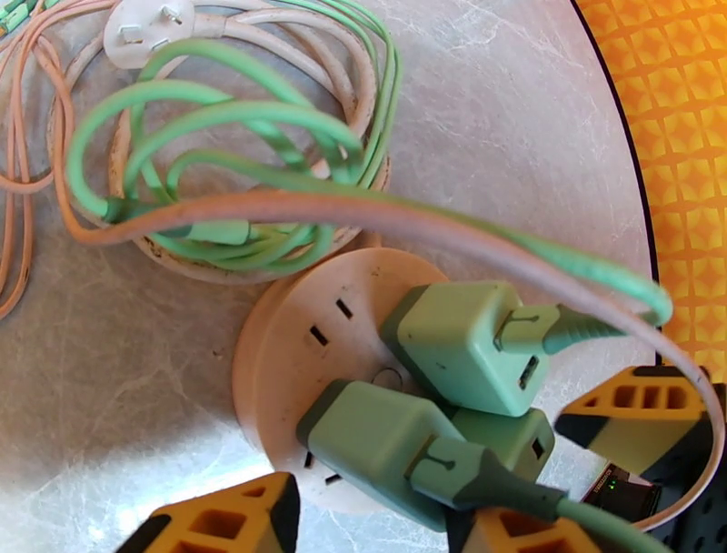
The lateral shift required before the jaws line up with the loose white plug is eight centimetres left.
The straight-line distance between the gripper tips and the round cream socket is four centimetres.
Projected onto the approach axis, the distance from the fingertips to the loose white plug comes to seven centimetres.
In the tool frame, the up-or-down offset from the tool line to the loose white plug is thirteen centimetres up.
